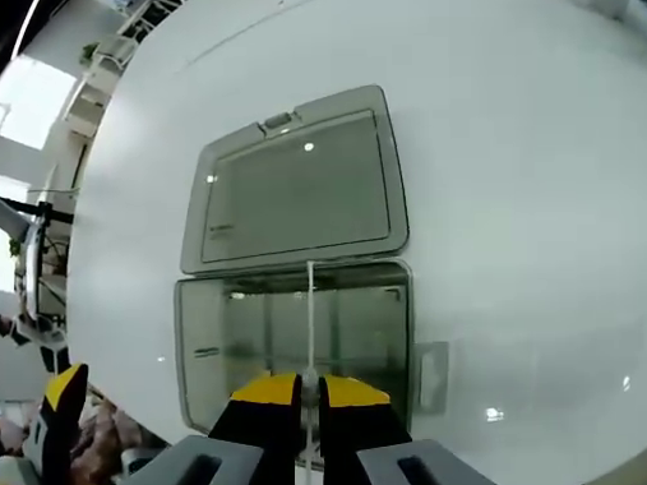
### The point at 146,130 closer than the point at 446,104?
no

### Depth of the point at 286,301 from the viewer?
Along the camera's viewing axis, the point at 286,301 is 0.186 m out.

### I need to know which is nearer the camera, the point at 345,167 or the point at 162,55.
Checking the point at 345,167 against the point at 162,55, the one with less depth is the point at 345,167.

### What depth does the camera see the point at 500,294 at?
Seen from the camera, the point at 500,294 lies at a depth of 0.132 m.

